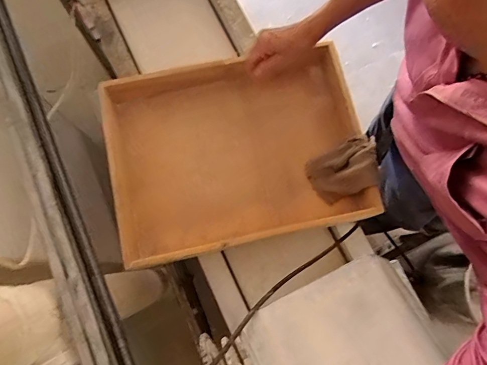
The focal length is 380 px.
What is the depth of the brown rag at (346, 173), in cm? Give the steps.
Edges: (306, 177), (376, 147)
Real span ≈ 16.6 cm
Span in pixels = √((376 - 306)² + (177 - 147)²) = 76 px
Distance = focal length · real span / span in pixels = 380 · 16.6 / 76 = 83.0 cm
